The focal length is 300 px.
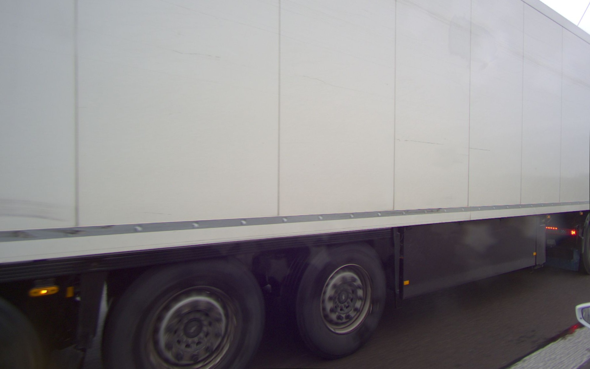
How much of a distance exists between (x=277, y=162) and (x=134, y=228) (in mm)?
1009

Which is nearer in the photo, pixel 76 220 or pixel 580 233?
pixel 76 220

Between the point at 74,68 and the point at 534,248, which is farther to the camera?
the point at 534,248

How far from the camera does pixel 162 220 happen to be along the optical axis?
72.1 inches

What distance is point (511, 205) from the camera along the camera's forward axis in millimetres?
3944

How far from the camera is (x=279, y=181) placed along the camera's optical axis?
220 cm

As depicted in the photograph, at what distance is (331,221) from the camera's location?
2.45 m

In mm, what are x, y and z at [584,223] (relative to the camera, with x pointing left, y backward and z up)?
(-5033, -5308, -612)

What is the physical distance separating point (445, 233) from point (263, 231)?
7.58 feet

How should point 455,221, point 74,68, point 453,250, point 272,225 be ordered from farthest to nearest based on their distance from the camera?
1. point 455,221
2. point 453,250
3. point 272,225
4. point 74,68

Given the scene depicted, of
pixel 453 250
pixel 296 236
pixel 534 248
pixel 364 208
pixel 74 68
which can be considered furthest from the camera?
pixel 534 248

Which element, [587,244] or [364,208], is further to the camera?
[587,244]

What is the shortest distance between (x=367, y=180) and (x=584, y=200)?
509 cm

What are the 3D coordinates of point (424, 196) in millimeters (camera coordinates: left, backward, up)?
(-1312, -3127, -94)

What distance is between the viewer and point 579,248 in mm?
4735

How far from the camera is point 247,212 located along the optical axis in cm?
207

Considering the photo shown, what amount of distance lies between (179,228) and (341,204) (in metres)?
1.23

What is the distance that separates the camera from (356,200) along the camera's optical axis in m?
2.66

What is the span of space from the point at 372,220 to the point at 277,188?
978 millimetres

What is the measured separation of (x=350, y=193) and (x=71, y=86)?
2002 millimetres

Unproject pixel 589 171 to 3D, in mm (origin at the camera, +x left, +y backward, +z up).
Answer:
(-5135, -5314, 264)

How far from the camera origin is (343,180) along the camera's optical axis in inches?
98.4

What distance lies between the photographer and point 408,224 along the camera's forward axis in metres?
2.99
